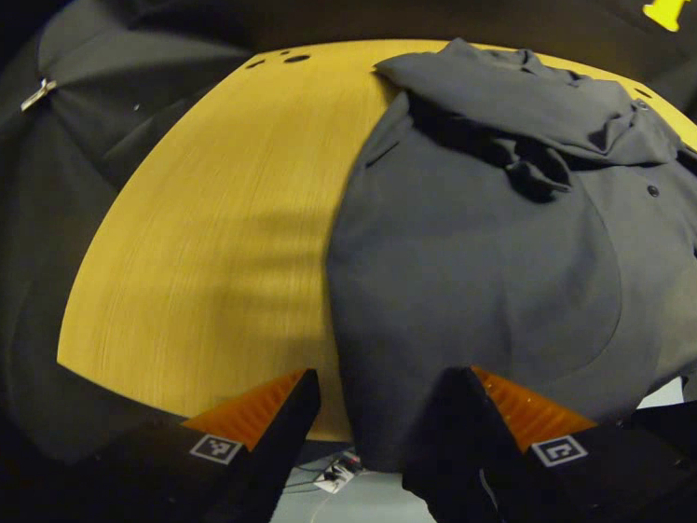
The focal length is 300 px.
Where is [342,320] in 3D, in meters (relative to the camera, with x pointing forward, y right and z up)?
(0.156, -0.004, -0.035)

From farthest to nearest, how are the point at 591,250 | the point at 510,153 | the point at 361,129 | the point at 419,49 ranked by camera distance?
the point at 419,49
the point at 361,129
the point at 510,153
the point at 591,250

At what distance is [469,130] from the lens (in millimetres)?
220

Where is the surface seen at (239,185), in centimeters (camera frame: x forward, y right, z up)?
(23.5, -9.4, 7.1)

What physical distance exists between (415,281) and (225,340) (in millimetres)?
119

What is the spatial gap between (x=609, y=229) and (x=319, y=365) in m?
0.228

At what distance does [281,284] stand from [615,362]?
0.685 feet

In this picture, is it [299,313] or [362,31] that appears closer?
[299,313]

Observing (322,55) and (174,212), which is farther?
(322,55)

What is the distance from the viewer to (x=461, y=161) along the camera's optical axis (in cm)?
21.3

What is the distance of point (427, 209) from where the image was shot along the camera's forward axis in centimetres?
19.0

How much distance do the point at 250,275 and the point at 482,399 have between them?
0.500 feet

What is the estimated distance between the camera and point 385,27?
44.6cm

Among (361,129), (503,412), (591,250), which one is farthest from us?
(361,129)

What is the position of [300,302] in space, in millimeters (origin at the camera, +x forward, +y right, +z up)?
(170, -28, -27)

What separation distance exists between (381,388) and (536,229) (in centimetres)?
15.0

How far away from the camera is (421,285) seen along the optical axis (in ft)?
0.527

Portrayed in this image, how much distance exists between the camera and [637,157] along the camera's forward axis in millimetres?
181

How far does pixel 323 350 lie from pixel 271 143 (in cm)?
22.6

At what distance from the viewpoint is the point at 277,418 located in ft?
0.313

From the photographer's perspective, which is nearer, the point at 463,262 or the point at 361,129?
the point at 463,262

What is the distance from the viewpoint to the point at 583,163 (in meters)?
0.193

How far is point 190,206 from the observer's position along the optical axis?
231 mm
